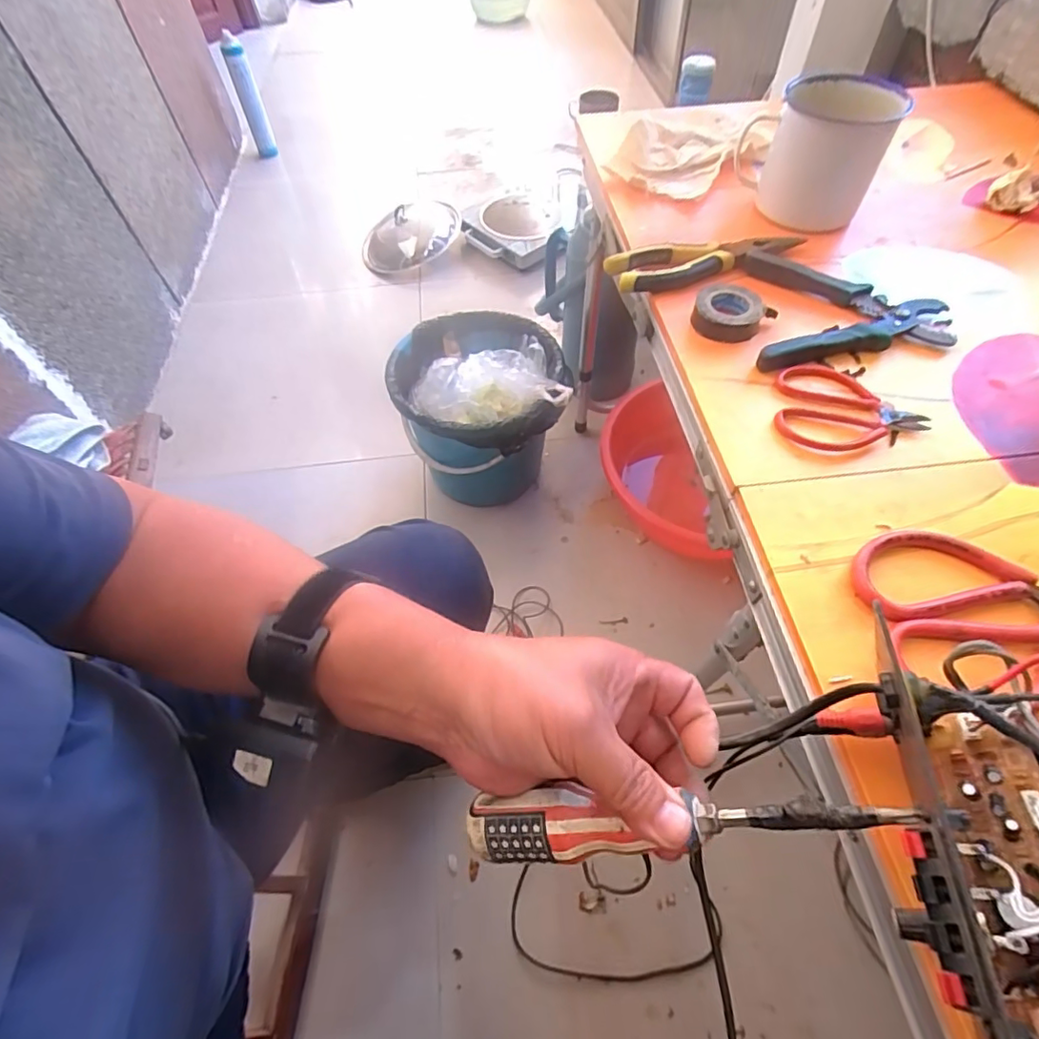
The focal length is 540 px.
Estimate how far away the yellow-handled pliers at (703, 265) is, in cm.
49.0
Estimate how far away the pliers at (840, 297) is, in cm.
44.7
